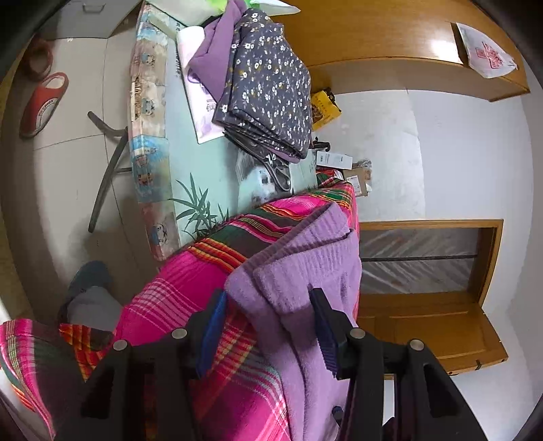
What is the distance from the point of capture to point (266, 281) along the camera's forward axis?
0.10m

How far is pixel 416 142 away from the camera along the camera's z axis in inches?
40.76

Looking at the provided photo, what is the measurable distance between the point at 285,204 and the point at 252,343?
24.6 centimetres

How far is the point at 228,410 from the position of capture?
6.5cm

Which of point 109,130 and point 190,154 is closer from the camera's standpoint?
point 190,154

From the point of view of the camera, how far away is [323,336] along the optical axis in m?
0.09

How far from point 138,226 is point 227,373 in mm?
771

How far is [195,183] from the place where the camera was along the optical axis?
200mm

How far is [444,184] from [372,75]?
0.89 metres

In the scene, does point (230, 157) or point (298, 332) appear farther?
point (230, 157)

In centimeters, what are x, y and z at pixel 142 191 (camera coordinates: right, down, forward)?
(-10.4, -3.8, 14.5)

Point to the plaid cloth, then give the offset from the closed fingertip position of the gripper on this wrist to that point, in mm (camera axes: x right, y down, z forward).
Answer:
(176, 299), offset (-61, 6, -6)

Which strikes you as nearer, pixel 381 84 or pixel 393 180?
pixel 381 84

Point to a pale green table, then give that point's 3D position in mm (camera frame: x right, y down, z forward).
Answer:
(197,170), at (-75, -71, 200)

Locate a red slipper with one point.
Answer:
[42, 105]

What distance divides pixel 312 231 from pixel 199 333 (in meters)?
0.11

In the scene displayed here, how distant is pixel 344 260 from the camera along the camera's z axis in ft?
0.52

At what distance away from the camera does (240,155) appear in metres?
0.27

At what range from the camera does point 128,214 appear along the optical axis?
632 mm

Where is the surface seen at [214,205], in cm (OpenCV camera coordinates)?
(-6.2, -3.7, 22.6)
